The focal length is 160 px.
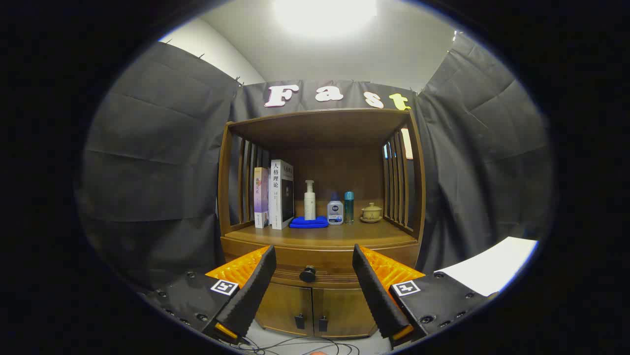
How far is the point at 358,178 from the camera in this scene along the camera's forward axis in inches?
27.96

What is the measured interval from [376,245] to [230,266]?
341 mm

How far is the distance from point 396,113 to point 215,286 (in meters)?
0.503

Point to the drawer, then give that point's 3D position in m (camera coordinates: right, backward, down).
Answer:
(320, 276), at (0.003, -0.333, 0.257)

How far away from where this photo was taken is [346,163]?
0.723 m

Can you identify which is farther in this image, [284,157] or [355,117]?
[284,157]

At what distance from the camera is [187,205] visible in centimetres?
69.4

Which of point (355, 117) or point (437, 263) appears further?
point (437, 263)

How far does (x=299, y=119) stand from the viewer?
16.80 inches

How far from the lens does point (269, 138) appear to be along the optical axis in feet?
1.861

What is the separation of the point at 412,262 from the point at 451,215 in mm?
901

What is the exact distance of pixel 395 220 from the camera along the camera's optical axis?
527 mm

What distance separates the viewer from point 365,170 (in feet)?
2.331

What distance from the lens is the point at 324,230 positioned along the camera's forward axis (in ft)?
1.682

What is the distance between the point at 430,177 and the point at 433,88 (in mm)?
1143

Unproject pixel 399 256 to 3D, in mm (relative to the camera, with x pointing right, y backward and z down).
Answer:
(199, -324, 205)

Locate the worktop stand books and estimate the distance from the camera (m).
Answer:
(275,195), 0.526 m

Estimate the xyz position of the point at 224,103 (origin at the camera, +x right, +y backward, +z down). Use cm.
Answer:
(-81.1, -103.8, -78.7)

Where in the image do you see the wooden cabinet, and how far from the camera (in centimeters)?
(320, 236), 44.4 centimeters
